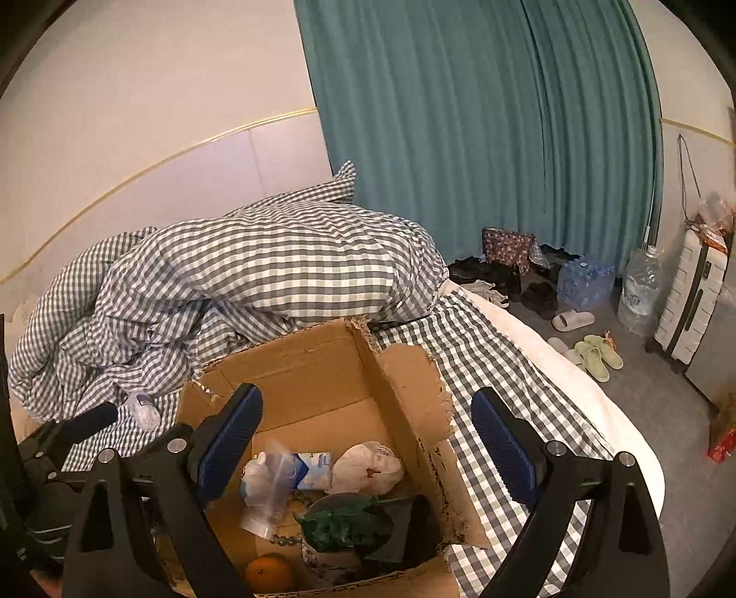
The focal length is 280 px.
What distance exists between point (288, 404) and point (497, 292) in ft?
4.780

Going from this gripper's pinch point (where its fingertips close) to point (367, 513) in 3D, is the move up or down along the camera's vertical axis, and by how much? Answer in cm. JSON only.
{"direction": "down", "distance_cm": 14.0}

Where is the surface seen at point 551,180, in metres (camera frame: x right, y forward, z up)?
(1.357, 1.633, 0.950)

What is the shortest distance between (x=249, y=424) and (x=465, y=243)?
1880mm

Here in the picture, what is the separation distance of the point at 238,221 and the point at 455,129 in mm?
1499

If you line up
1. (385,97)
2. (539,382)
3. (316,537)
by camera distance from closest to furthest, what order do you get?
(316,537) → (539,382) → (385,97)

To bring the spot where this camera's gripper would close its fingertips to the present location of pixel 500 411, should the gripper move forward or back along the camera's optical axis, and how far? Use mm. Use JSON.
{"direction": "back", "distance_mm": 33}

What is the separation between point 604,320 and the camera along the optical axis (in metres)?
1.185

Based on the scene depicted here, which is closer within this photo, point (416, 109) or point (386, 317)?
point (386, 317)

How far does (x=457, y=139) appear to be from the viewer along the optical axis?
1.395 meters

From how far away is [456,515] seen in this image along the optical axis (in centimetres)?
13.6

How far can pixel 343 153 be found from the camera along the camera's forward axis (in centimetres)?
125.3

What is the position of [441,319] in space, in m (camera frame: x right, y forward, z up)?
(0.132, 0.505, -0.020)

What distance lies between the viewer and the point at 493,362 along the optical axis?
402 mm

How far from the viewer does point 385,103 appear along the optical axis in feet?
3.855

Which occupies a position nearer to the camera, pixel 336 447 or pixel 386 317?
pixel 336 447

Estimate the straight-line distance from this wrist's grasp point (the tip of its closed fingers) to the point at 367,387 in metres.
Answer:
0.285

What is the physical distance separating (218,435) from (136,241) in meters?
0.745

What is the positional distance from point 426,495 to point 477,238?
1.847m

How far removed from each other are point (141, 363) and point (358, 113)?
137.1 centimetres

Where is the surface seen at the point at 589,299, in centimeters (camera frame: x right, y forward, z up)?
(124.0, 124.6, 5.1)

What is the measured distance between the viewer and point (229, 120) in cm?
96.8

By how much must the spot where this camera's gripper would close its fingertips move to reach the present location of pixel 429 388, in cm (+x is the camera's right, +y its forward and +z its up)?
(4.6, 8.4, -2.5)

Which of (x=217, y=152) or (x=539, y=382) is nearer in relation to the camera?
(x=539, y=382)

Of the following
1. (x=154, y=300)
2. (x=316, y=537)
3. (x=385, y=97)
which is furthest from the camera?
(x=385, y=97)

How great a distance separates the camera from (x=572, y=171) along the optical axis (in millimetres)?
1433

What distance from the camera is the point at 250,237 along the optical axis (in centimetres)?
36.8
